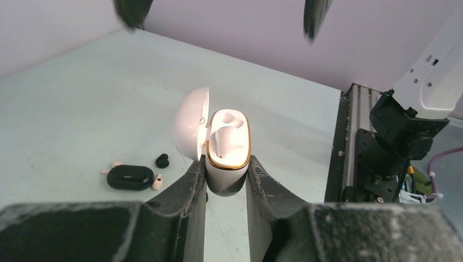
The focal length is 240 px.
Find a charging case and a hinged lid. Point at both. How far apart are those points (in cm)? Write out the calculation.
Charging case: at (222, 134), depth ≈ 11.6 cm
Hinged lid: at (190, 127), depth ≈ 10.7 cm
Difference in the image plane ≈ 1.4 cm
Depth difference = 11.6 - 10.7 = 0.9 cm
Straight-line distance = sqrt(difference in the image plane^2 + depth difference^2) = sqrt(1.4^2 + 0.9^2) = 1.7 cm
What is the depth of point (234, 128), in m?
0.12
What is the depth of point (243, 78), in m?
0.62
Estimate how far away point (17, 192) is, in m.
0.33
